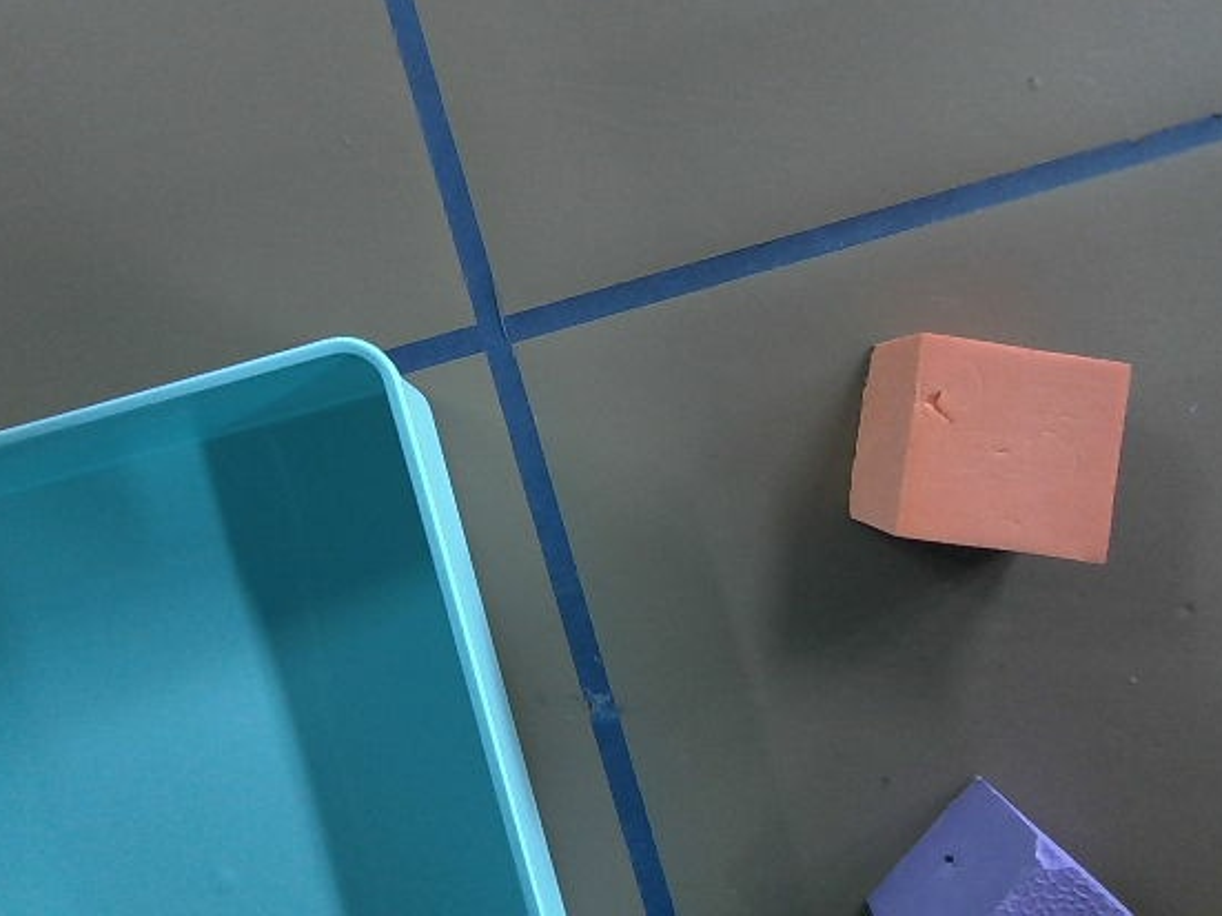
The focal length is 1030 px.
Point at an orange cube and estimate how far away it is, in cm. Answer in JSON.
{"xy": [988, 440], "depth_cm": 30.6}
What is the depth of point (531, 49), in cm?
36.7
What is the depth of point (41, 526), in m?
0.36
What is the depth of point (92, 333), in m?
0.37
